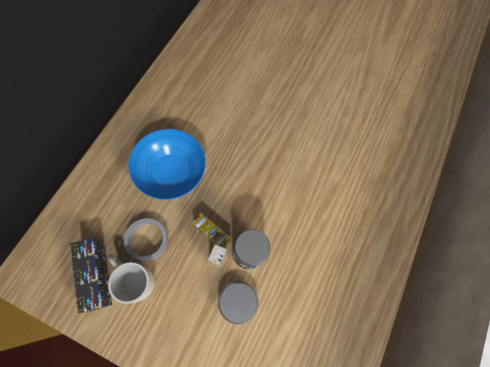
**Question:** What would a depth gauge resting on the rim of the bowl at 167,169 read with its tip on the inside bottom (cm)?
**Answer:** around 4.9 centimetres

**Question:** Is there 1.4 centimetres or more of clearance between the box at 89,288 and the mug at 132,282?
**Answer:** yes

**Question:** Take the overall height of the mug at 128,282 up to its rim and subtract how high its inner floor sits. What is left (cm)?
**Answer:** around 6.5 centimetres

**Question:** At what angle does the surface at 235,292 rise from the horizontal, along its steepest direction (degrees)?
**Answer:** around 0 degrees

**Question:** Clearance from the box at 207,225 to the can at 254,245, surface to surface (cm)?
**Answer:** around 1.2 centimetres

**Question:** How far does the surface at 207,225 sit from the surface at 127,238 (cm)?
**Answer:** around 17.7 centimetres

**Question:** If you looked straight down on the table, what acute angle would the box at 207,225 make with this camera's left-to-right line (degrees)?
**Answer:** around 39 degrees

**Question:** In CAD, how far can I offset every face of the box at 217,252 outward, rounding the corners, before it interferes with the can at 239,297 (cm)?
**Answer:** around 4.1 centimetres

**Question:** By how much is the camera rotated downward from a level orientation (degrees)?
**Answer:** around 71 degrees

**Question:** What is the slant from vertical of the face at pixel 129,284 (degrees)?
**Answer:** around 90 degrees

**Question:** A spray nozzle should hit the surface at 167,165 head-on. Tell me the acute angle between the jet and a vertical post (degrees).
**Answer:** around 0 degrees

